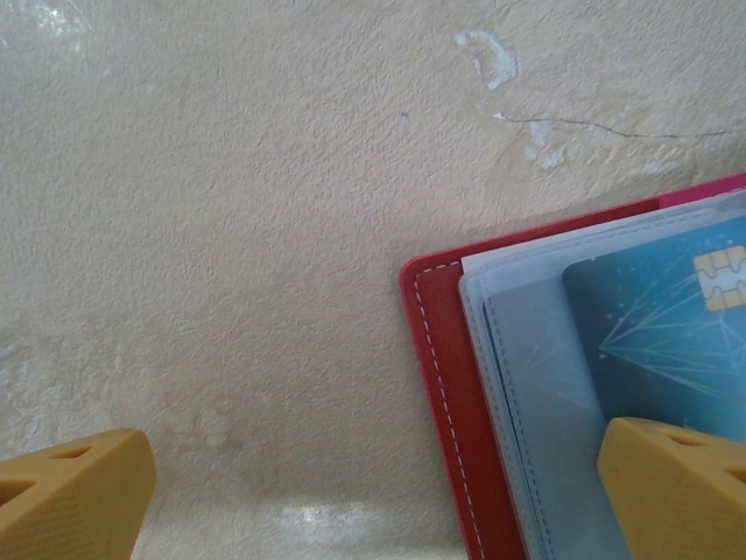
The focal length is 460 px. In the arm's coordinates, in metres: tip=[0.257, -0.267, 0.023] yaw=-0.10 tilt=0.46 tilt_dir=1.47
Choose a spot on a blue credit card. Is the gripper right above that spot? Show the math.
Blue credit card: pixel (664, 338)
Going straight down, the gripper lands at: (371, 429)
Offset right in the picture ≈ 0.058 m
Offset up in the picture ≈ 0.023 m
Picture right, in the arm's axes = (cos(yaw), sin(yaw)) = (cos(-0.10), sin(-0.10)) = (0.995, -0.100)
Picture up, in the arm's axes = (-sin(yaw), cos(yaw)) = (0.100, 0.995)
Move = offset right × picture right + offset up × picture up = 0.058 × (0.995, -0.100) + 0.023 × (0.100, 0.995) = (0.060, 0.017) m
Target = tip + move = (0.257, -0.267) + (0.060, 0.017) = (0.317, -0.250) m
Length of the move = √(0.060² + 0.017²) = 0.062 m
Lined up (within 0.02 m)? 0.062 ≥ 0.02, so no
